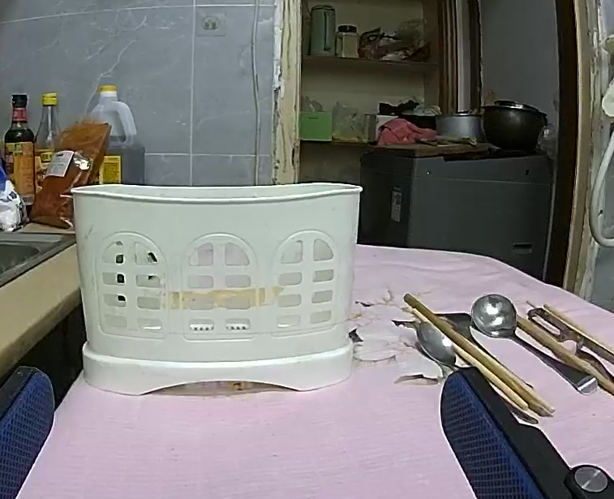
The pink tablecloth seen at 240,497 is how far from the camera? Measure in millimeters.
roughly 205 millimeters
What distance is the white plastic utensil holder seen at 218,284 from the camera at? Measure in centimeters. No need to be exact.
roughly 29 centimeters
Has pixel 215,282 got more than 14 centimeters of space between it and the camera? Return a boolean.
true
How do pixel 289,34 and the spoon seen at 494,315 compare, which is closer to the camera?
the spoon seen at 494,315
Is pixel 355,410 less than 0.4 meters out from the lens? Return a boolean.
true
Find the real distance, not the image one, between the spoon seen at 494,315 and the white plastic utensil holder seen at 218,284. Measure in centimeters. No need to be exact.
roughly 26 centimeters
